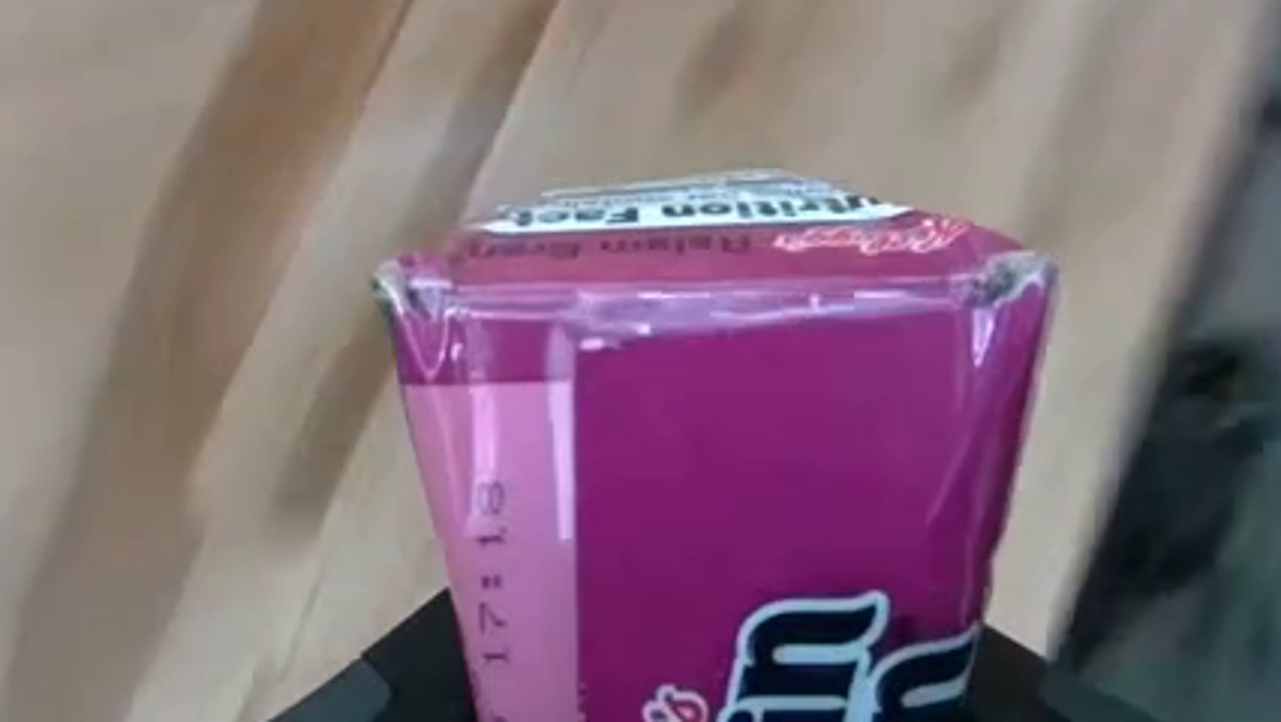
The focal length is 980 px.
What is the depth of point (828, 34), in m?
0.384
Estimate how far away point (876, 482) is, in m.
0.059
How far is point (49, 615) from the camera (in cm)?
29.4
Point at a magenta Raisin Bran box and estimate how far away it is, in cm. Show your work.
Position in the image: (720, 356)
Opposite edges: (446, 559), (990, 559)
Span in pixels = 990 − 446 = 544 px
Real span ≈ 3.5 cm
Distance = focal length × real span ÷ span in pixels = 980 × 3.5 ÷ 544 = 6.3 cm
